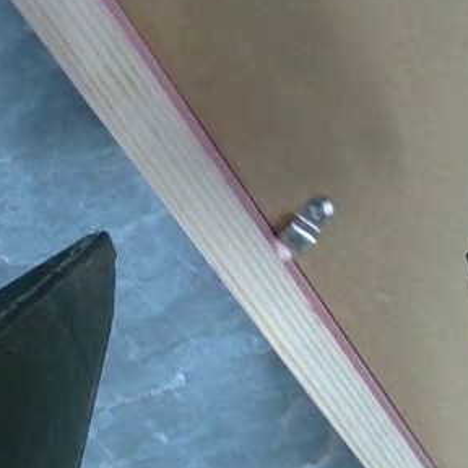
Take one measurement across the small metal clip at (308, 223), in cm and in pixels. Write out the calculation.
Actual size ≈ 1.7 cm
Endpoints: (289, 248), (328, 198)
Size in the image = √((328 − 289)² + (248 − 198)²) = 63 px
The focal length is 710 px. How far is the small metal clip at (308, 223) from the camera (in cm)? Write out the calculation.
Depth = focal length × actual size / size in the image = 710 × 1.7 / 63 = 19.2 cm
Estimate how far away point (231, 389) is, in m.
0.22
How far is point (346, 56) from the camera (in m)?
0.17
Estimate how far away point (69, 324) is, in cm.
11.7
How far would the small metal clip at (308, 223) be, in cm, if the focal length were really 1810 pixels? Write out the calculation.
Depth = focal length × actual size / size in the image = 1810 × 1.7 / 63 = 48.8 cm
